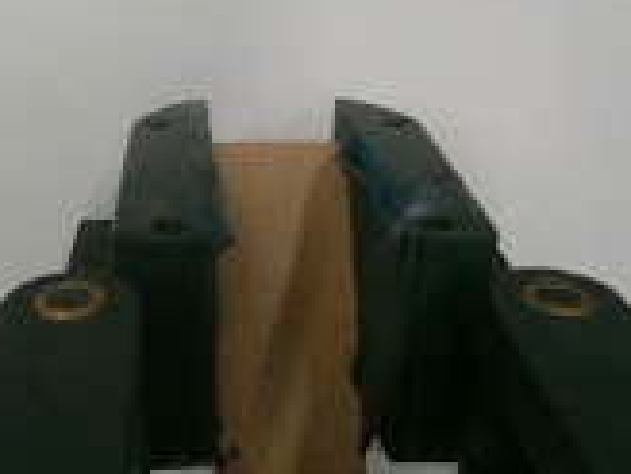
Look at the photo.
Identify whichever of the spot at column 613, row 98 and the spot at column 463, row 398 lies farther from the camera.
Farther: the spot at column 613, row 98

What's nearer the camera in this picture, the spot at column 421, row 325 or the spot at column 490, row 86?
The spot at column 421, row 325 is in front.

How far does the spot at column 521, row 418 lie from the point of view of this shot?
Estimated at 0.072 m.

